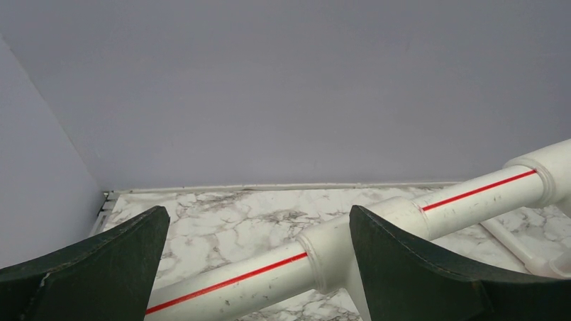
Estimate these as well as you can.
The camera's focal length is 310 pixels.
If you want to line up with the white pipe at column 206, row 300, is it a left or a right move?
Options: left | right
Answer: left
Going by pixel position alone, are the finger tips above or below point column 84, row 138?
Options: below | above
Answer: below
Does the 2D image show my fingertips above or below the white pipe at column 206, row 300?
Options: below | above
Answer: above
